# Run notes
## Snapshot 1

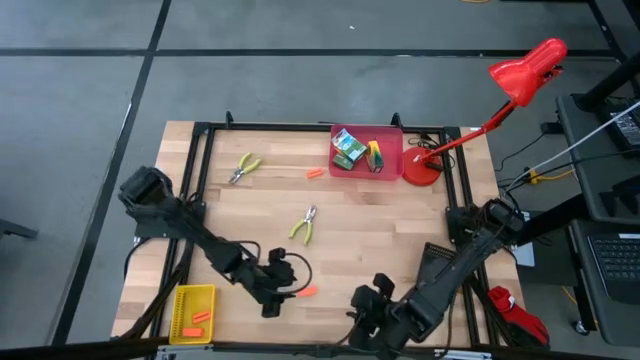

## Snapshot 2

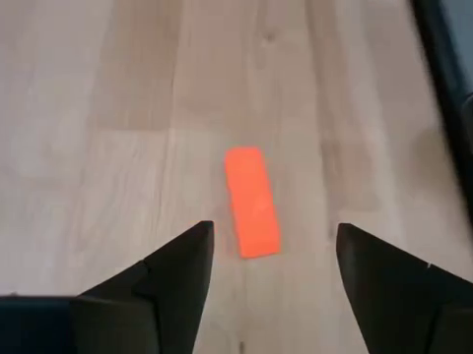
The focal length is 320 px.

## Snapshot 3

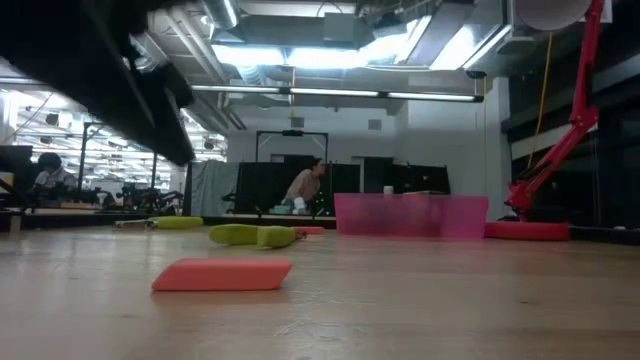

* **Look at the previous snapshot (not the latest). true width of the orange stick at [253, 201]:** 2.4 centimetres.
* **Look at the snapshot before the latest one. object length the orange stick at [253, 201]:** 6.3 centimetres.
